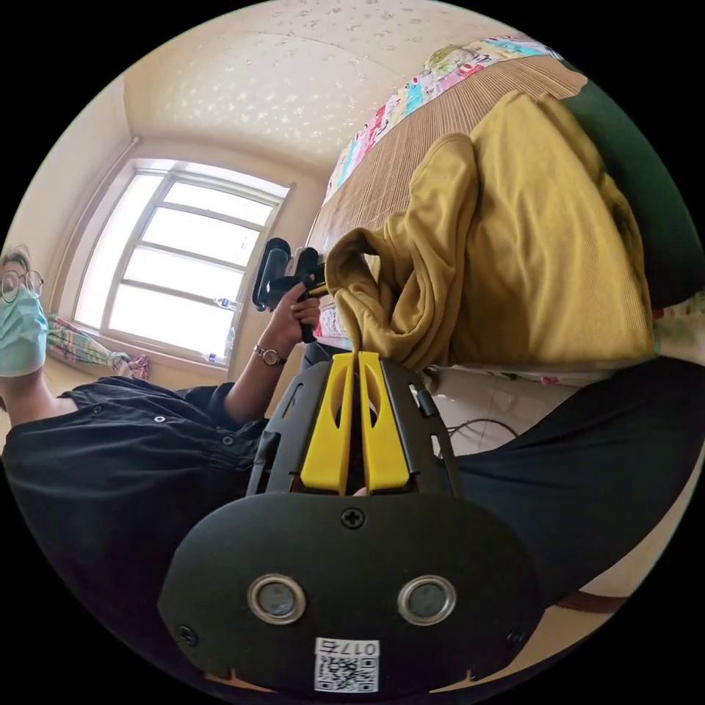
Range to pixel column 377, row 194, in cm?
~50.3 cm
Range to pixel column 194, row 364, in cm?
~158.0 cm
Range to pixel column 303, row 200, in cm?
~171.0 cm
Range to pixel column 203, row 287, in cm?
~162.8 cm
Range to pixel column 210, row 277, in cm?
~164.4 cm
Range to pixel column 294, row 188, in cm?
~164.4 cm
